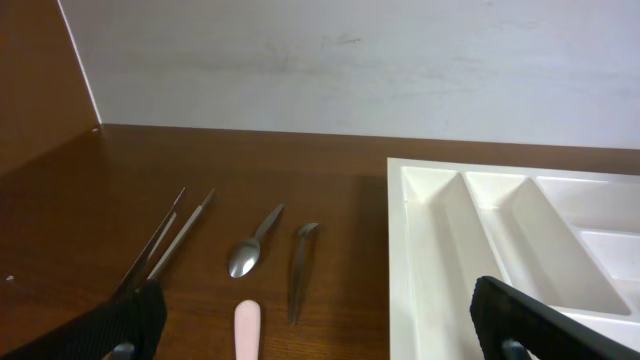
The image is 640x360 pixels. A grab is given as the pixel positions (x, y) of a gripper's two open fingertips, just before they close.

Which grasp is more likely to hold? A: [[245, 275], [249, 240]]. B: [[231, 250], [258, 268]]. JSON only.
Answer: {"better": "B", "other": "slips"}

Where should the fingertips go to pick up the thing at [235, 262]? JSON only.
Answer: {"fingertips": [[232, 239], [266, 274]]}

